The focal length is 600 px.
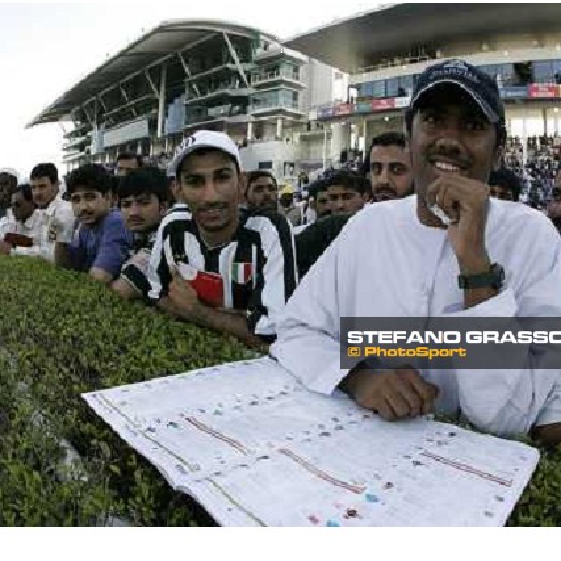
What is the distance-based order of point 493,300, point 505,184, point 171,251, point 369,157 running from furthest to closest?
point 369,157
point 505,184
point 171,251
point 493,300

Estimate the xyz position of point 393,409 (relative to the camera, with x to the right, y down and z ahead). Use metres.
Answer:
(0.21, 0.24, 1.14)

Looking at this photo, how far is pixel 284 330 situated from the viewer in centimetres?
140

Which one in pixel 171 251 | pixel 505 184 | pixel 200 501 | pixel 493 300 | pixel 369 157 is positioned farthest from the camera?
pixel 369 157

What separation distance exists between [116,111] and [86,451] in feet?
168

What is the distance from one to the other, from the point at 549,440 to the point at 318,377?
0.46 m

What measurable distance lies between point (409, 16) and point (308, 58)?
1038cm

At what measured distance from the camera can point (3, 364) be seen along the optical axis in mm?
1605

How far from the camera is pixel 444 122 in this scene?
3.99 ft

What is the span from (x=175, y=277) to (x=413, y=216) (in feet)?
3.51

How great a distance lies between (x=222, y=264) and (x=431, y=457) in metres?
1.18

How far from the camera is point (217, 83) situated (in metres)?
38.3

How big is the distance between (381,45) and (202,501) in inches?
1255

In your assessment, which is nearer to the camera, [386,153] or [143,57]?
[386,153]

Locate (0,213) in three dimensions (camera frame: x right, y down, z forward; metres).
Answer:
(-3.02, -0.72, 6.32)

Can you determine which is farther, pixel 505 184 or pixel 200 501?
pixel 505 184

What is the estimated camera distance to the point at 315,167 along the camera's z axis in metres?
32.1

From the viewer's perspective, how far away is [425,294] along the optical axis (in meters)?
1.24

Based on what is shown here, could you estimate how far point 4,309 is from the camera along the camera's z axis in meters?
2.26

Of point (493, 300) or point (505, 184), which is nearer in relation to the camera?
point (493, 300)

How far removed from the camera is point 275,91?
35.4 metres

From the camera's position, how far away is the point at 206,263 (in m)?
2.09

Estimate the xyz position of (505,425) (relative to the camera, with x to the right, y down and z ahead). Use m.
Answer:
(0.44, 0.28, 1.18)
